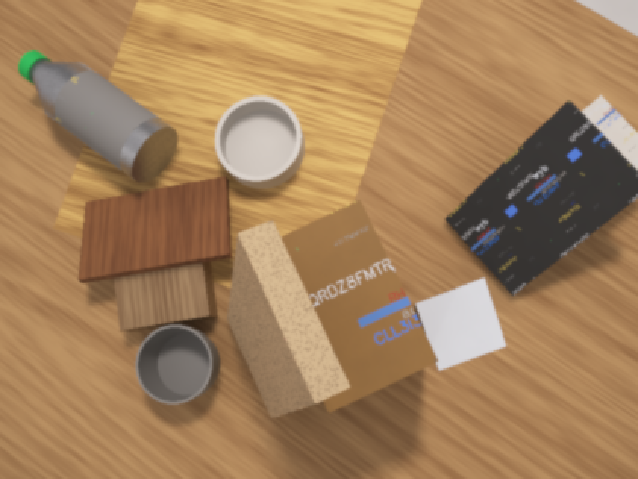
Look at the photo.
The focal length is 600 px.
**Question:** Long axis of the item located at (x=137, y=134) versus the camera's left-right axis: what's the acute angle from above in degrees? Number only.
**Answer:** 37

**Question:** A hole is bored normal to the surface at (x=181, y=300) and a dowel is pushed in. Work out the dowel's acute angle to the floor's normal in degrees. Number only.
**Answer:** 0

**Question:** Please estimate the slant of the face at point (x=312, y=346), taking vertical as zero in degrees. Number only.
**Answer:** 72

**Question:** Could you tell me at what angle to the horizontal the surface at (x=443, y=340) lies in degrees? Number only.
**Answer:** 22

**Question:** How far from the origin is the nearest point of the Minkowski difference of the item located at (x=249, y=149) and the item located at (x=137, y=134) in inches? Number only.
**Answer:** 1.5

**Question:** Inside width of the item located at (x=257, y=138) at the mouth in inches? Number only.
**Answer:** 2.9

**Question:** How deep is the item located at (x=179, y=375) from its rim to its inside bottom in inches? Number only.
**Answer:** 1.5

